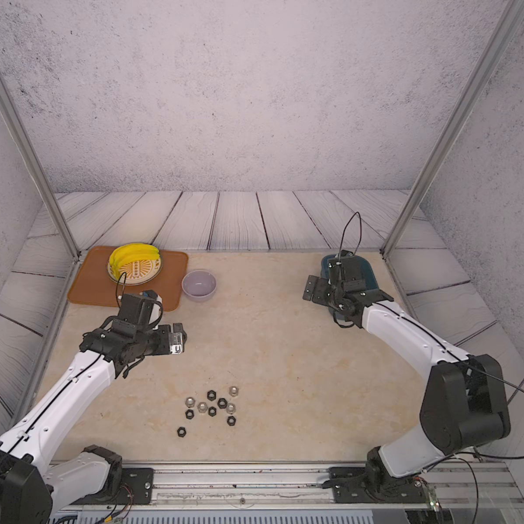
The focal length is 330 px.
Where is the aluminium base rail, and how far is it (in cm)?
(297, 483), 75.7 cm
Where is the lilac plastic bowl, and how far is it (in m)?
(198, 285), 1.090 m
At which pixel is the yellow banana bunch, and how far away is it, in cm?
(120, 255), 115.1 cm
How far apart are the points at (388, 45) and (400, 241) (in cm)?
64.5
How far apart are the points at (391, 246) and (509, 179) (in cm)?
48.6
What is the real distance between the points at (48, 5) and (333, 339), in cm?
109.9
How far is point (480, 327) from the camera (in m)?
0.840
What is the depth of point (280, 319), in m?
1.047
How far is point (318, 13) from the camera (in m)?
0.731
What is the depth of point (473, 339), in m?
0.868
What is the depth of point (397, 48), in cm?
78.0
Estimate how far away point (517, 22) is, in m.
0.718
